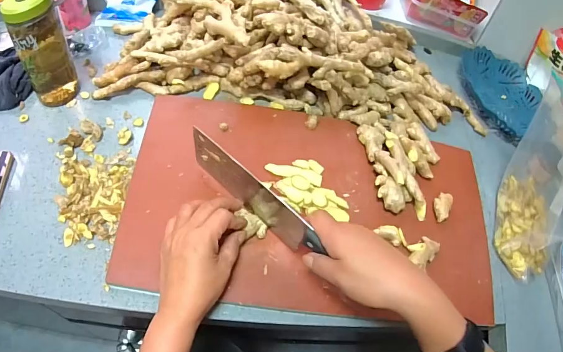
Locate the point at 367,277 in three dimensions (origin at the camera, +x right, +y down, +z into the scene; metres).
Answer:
(0.080, 0.088, 0.332)

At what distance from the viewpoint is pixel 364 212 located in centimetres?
51.6

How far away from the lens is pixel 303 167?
0.525m

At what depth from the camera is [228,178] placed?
0.503m

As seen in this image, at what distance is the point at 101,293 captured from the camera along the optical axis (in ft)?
1.323

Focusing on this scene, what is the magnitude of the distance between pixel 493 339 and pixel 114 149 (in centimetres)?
64.4

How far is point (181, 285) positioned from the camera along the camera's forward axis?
373 millimetres

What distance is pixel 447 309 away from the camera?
1.048ft

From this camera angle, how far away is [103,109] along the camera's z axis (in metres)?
0.548

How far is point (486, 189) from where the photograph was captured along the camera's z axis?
0.602 metres

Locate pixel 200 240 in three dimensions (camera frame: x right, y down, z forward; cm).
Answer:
(-8.2, 6.6, 38.2)

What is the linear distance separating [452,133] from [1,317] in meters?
1.433

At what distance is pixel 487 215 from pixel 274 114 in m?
0.384

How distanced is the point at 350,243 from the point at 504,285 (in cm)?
35.1

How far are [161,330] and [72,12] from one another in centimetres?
60.7

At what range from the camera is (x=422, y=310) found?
0.315 m

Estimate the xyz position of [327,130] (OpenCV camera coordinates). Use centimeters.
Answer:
(7.0, -6.9, 57.4)

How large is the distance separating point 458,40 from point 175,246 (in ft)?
2.515
